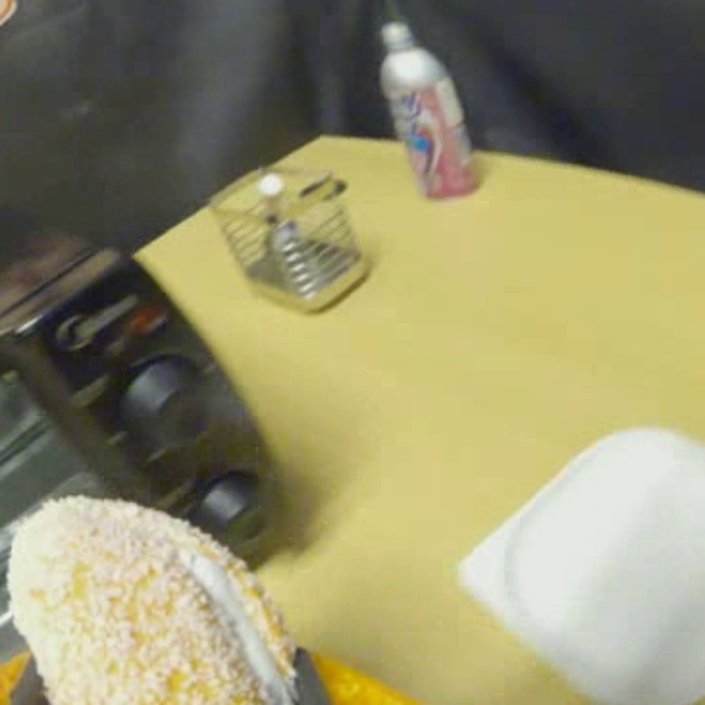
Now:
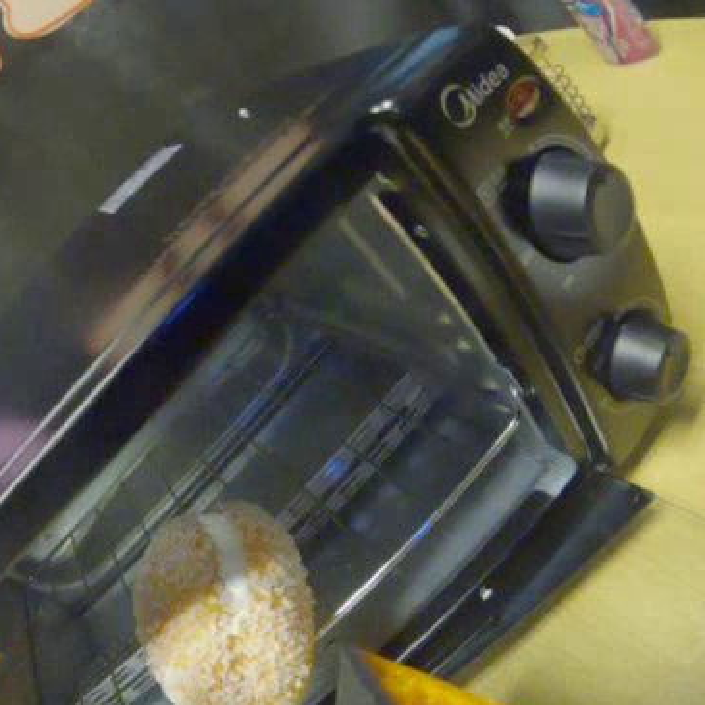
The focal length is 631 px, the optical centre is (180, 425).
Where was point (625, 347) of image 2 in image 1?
[215, 498]
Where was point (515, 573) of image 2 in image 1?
hidden
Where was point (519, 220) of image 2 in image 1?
[112, 413]
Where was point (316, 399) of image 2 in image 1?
[17, 466]
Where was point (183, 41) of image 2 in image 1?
[41, 94]
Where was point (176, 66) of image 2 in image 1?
[25, 117]
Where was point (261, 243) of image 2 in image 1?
out of view
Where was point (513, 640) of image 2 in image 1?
hidden
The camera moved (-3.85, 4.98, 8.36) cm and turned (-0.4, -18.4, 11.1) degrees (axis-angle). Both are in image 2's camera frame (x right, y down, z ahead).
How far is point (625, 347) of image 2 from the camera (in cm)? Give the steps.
Same point in image 1: (215, 498)
Lens distortion: too large to triangulate
Estimated depth ~ 16.1 cm
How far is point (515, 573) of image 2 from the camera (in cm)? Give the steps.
Same point in image 1: hidden, so can't triangulate
Estimated depth ~ 19.0 cm
